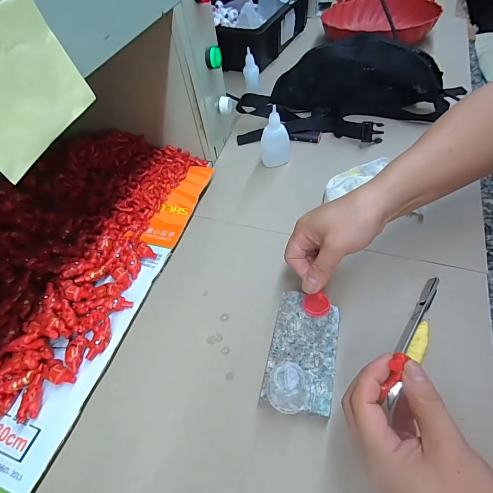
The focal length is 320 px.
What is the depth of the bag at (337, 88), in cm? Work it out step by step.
Endpoints: (243, 94), (465, 94)
Real size ~ 37.2 cm
Size in pixels = 465 - 243 = 222 px
Distance from the camera = focal length * real size / size in pixels = 320 * 37.2 / 222 = 53.6 cm
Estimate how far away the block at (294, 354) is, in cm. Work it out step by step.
Endpoints: (306, 294), (286, 414)
Real size ~ 11.8 cm
Size in pixels = sqrt((306 - 286)**2 + (414 - 294)**2) = 122 px
Distance from the camera = focal length * real size / size in pixels = 320 * 11.8 / 122 = 31.0 cm
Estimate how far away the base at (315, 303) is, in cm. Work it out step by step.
Endpoints: (302, 303), (330, 303)
Real size ~ 2.8 cm
Size in pixels = 330 - 302 = 28 px
Distance from the camera = focal length * real size / size in pixels = 320 * 2.8 / 28 = 32.0 cm
